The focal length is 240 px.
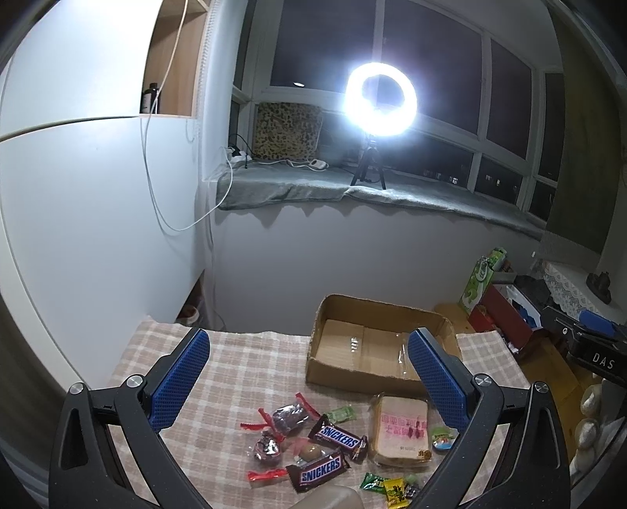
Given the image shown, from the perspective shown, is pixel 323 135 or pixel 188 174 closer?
pixel 188 174

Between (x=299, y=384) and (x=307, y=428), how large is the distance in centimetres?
7.8

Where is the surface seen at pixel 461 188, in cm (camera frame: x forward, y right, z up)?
(142.0, 108.6, 51.1)

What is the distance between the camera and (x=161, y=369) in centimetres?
7.1

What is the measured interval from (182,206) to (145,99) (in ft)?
1.173

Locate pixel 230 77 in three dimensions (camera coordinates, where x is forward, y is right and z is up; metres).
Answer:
(0.704, -0.307, 0.713)

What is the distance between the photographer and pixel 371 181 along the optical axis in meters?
0.861

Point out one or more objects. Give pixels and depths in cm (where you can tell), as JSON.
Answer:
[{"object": "round jelly cup", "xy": [443, 441], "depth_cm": 23.2}, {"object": "wrapped bread slice", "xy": [400, 431], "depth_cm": 24.4}, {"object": "empty cardboard tray", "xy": [321, 325]}]

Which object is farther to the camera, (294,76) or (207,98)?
(294,76)

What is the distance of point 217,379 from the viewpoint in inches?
12.81

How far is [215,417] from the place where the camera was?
0.878 ft

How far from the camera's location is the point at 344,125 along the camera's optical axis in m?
1.223

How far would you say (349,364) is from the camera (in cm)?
37.7

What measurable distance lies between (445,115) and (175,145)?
5.299ft

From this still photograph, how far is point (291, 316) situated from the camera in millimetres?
939

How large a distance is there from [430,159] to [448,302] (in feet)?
3.210

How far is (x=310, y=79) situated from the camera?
3.674 ft

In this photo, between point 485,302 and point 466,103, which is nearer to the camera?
point 485,302
